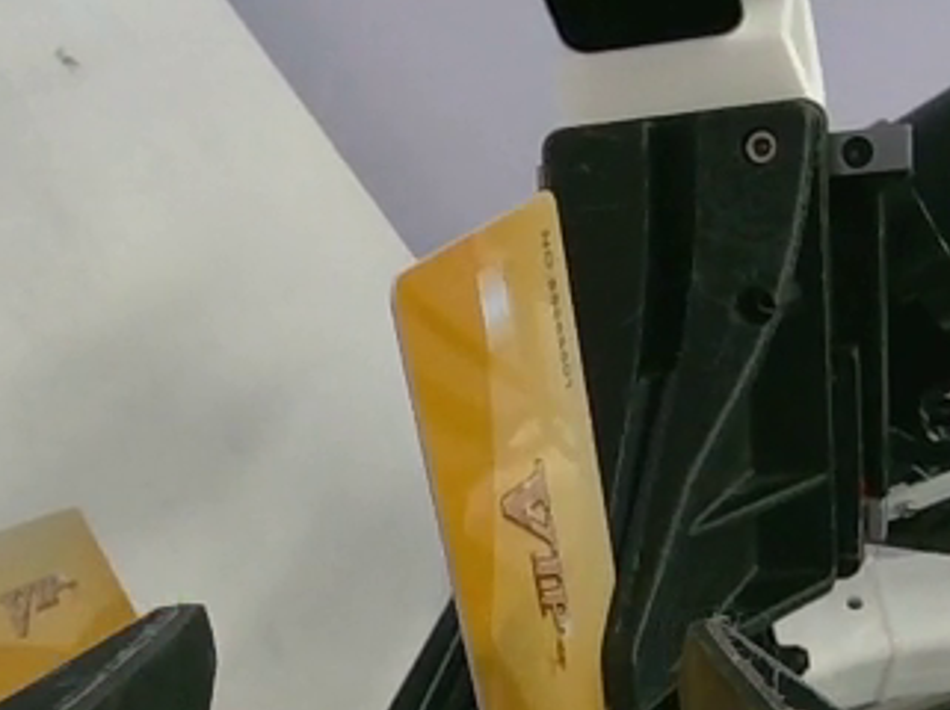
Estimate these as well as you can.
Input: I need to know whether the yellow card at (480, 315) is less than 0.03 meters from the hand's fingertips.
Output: Nope.
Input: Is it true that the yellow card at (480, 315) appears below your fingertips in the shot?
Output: Nope.
